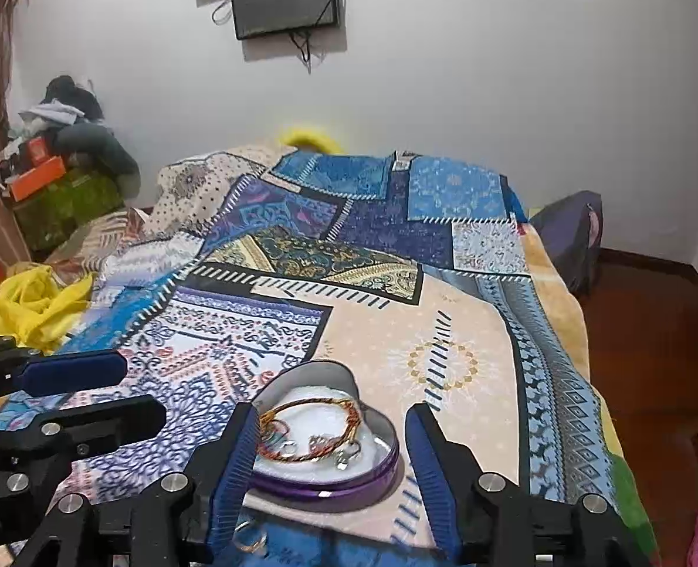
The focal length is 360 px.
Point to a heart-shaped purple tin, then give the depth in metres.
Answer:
(387,467), 0.175 metres

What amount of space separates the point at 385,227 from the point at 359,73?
3.005ft

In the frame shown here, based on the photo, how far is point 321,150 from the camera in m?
1.418

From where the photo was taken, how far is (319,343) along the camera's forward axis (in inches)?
11.93

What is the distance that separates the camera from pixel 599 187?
1283mm

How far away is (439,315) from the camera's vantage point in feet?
1.078

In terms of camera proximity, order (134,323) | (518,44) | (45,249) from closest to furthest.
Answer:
(134,323)
(518,44)
(45,249)

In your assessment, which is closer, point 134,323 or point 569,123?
point 134,323

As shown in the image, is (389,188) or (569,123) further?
(569,123)

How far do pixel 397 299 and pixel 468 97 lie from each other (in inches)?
47.78

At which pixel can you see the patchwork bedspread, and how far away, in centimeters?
(281, 300), 34.2 centimeters

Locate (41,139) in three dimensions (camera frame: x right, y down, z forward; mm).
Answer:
(-1304, -684, 1059)

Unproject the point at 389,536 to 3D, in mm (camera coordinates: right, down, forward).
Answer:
(24, 133, 158)

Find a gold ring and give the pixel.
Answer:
[249, 540]

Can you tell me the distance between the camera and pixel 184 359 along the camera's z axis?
295 mm

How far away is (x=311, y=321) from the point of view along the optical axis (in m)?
0.323

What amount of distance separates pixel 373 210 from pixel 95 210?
147.5 cm

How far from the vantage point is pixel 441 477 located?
77 millimetres

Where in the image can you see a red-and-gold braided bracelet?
(311, 406)

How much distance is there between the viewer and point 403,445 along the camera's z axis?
0.213 m

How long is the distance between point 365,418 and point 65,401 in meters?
0.240
